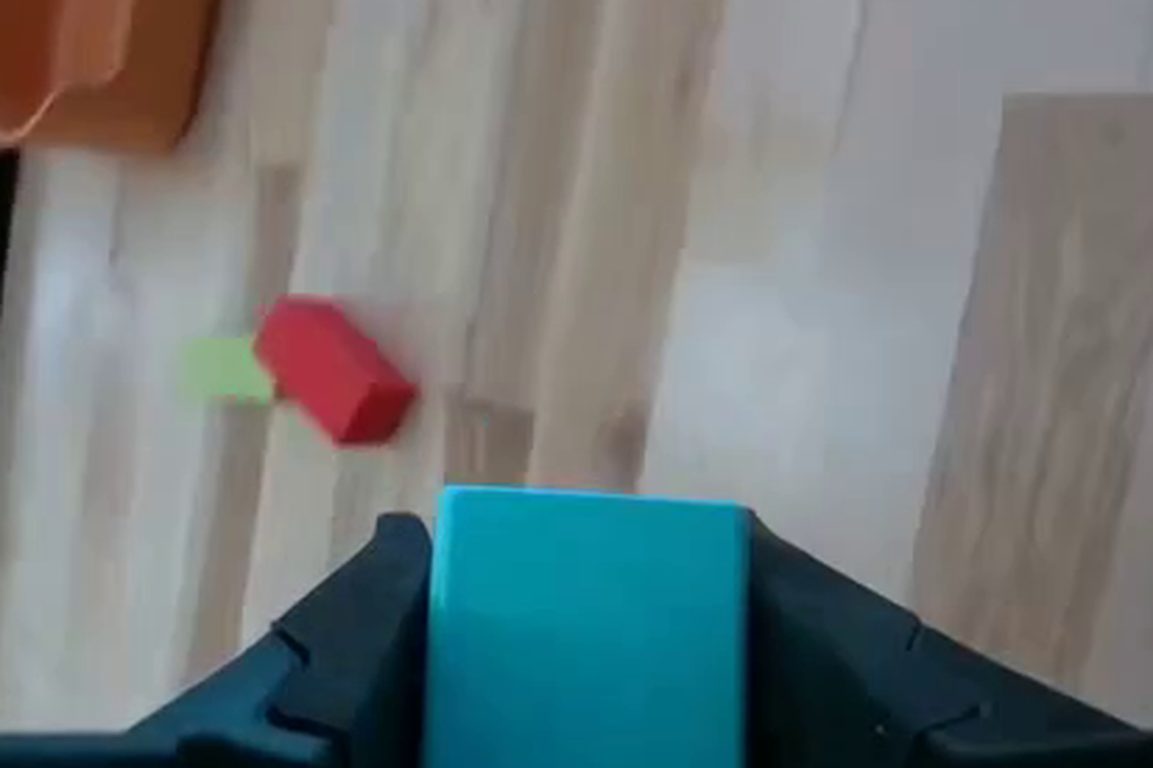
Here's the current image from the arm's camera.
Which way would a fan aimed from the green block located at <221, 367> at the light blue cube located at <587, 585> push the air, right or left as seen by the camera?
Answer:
Right.
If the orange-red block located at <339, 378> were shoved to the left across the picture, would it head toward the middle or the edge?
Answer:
The edge.
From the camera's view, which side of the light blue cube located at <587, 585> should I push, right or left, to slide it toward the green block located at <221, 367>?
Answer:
Right.
